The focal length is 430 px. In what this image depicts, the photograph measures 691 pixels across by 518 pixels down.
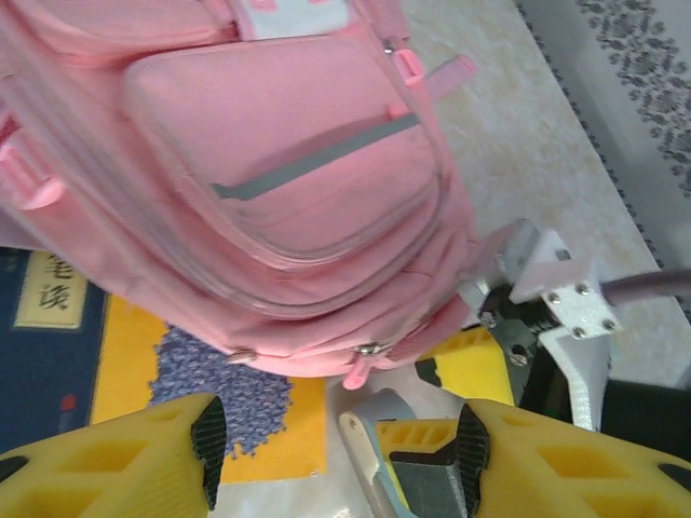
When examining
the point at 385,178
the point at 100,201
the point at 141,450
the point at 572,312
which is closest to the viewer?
the point at 141,450

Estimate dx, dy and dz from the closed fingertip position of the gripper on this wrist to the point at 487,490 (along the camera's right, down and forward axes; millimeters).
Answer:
(26, 7, -17)

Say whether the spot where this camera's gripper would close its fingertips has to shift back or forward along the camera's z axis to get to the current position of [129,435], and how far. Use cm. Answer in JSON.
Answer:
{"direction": "back", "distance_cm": 2.3}

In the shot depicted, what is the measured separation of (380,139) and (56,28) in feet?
0.643

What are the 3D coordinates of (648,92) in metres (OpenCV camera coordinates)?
(0.422, -0.232, 0.571)

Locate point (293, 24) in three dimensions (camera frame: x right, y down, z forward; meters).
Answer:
(-0.032, -0.169, 0.299)

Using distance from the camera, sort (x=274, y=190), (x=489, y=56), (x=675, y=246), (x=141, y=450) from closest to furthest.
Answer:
(x=141, y=450) → (x=274, y=190) → (x=489, y=56) → (x=675, y=246)

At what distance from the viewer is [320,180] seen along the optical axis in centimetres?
25.5

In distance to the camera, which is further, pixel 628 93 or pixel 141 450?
pixel 628 93

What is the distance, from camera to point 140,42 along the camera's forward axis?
234mm

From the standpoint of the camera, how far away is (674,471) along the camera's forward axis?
61 mm

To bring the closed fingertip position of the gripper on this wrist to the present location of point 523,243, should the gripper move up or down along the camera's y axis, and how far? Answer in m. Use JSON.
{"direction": "up", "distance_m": 0.041}

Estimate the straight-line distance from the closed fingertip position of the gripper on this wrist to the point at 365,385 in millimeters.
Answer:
239

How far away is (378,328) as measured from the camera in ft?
0.812

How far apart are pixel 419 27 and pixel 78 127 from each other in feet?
1.334

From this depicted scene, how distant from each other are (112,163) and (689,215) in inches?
27.80

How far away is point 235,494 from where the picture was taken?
0.264 meters

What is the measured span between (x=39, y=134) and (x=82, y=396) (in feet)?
0.452

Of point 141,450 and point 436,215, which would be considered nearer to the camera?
point 141,450

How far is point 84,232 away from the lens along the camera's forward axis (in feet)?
0.710

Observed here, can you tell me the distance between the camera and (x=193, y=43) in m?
0.256

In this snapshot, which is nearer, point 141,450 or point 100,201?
point 141,450

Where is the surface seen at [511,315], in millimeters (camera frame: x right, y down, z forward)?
(60, 18, 147)

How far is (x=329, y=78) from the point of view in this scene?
29.8 centimetres

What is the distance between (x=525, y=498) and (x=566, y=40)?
0.738 meters

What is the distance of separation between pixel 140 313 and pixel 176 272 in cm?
6.5

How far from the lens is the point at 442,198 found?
0.335m
